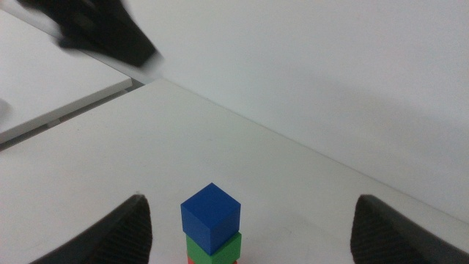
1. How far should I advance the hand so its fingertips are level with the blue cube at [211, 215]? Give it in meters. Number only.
0.210
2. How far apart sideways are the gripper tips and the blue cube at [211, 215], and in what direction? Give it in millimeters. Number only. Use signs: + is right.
-33
